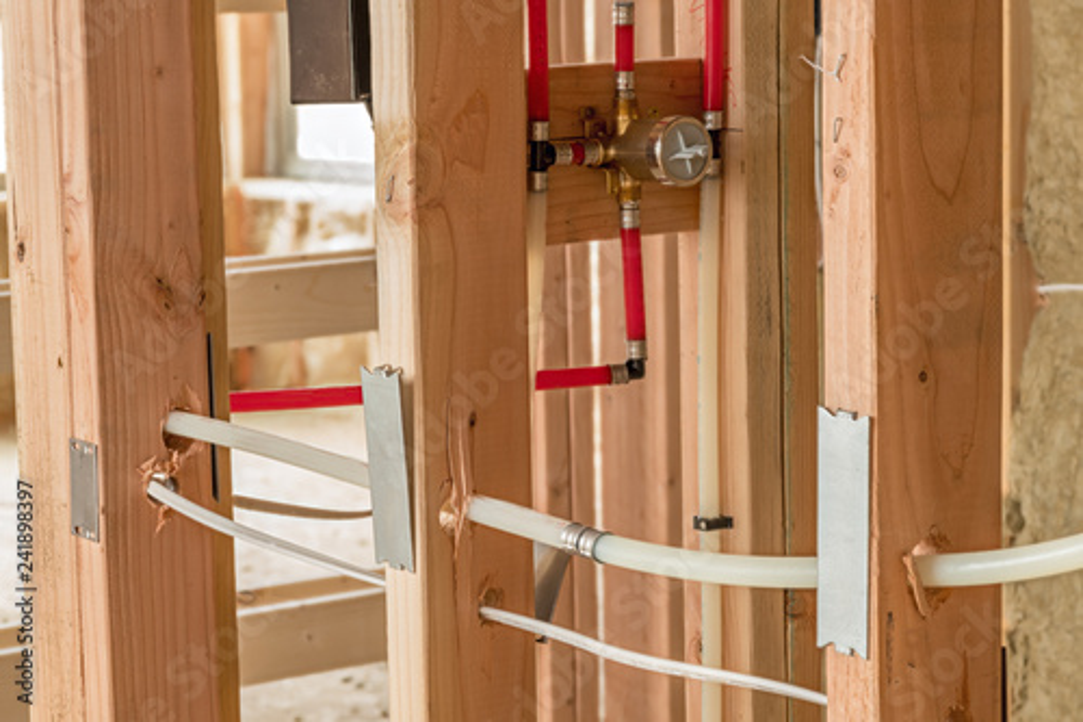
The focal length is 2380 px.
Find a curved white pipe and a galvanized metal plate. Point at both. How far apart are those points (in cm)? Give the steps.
Curved white pipe: at (648, 660), depth: about 147.5 cm
Galvanized metal plate: at (843, 532), depth: about 138.7 cm
Offset across the image: about 13.9 cm
Depth offset = 147.5 - 138.7 = 8.8 cm
Distance = sqrt(offset across the image^2 + depth offset^2) = sqrt(13.9^2 + 8.8^2) = 16.5 cm
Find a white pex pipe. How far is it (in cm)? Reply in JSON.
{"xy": [655, 553], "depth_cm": 146.9}
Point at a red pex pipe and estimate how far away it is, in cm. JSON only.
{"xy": [356, 393], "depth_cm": 207.1}
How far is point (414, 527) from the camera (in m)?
1.580
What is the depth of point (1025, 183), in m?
2.203
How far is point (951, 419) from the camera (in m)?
1.409
